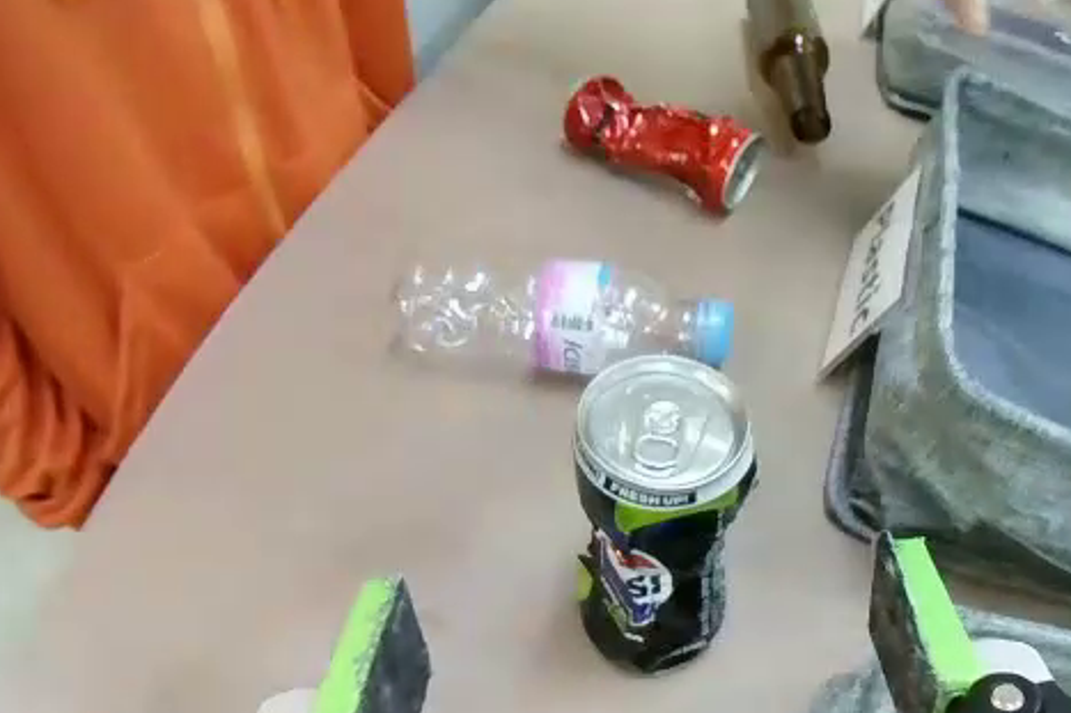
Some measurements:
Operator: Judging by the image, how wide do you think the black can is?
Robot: roughly 49 millimetres
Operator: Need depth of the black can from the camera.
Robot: roughly 258 millimetres
